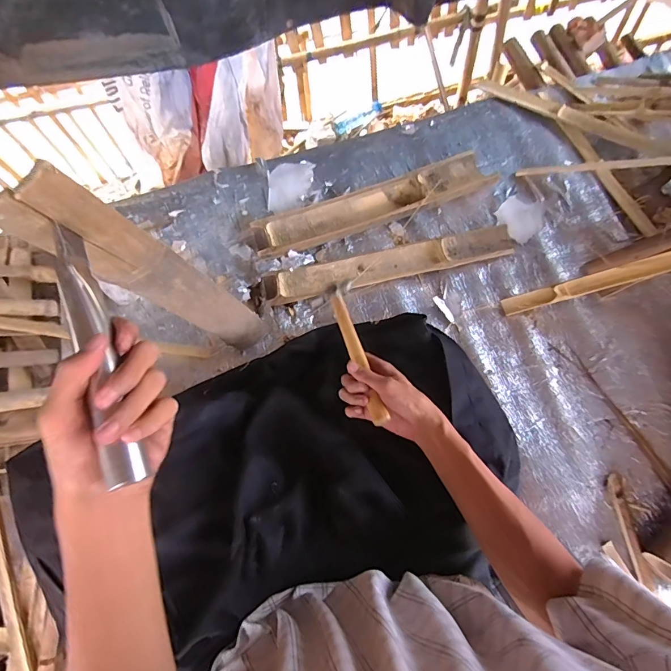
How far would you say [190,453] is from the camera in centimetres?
57.6

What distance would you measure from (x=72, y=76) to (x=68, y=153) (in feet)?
1.712

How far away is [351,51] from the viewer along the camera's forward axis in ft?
4.570

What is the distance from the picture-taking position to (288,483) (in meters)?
0.590

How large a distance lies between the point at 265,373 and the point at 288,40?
1.167 m

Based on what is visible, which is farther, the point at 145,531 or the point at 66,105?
the point at 66,105

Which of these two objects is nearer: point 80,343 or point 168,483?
point 80,343

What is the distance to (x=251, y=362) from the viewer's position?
0.772 m

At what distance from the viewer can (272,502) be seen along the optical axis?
1.869 ft

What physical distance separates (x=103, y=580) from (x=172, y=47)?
4.034 feet

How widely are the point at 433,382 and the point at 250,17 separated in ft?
3.617

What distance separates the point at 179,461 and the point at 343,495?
0.231 meters

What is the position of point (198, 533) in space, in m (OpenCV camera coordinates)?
(-0.181, 0.259, 0.533)

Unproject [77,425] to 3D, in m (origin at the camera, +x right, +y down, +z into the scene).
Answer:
(-0.186, 0.065, 0.293)

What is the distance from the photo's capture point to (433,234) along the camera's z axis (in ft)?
2.860

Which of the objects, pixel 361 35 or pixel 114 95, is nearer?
pixel 114 95

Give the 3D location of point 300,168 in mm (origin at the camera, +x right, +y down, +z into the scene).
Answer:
(-83, -391, 950)

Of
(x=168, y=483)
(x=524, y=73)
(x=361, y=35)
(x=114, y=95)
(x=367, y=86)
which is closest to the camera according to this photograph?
(x=168, y=483)

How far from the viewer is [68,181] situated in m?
0.323

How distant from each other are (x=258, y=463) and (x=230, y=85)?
3.764 feet

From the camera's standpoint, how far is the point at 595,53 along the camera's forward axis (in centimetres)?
103.7

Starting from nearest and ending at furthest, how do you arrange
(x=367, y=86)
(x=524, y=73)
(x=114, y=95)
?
(x=524, y=73) → (x=114, y=95) → (x=367, y=86)

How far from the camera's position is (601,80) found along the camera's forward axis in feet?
3.243
